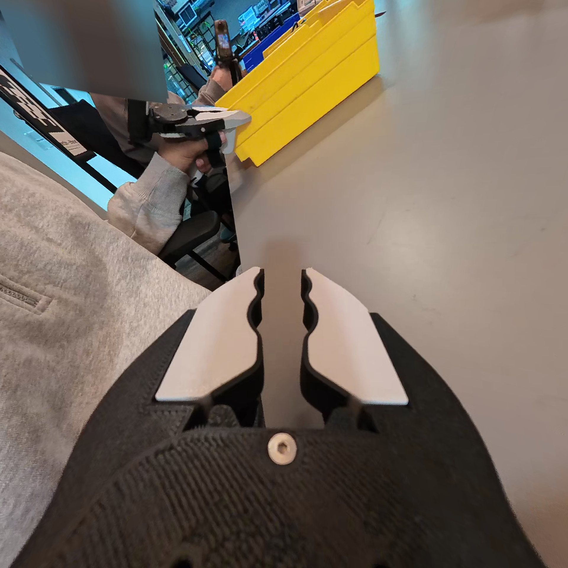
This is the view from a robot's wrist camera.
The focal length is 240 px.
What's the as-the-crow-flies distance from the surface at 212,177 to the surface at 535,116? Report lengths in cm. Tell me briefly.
That's roughly 108.8 centimetres.

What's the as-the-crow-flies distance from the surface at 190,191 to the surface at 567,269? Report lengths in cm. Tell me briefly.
That's roughly 118.7 centimetres.

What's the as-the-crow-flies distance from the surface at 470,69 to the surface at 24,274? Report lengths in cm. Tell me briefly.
That's roughly 50.8 centimetres.

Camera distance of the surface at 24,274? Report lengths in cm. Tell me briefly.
About 19.8 centimetres from the camera.

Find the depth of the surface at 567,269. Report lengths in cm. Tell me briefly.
13.0 centimetres.

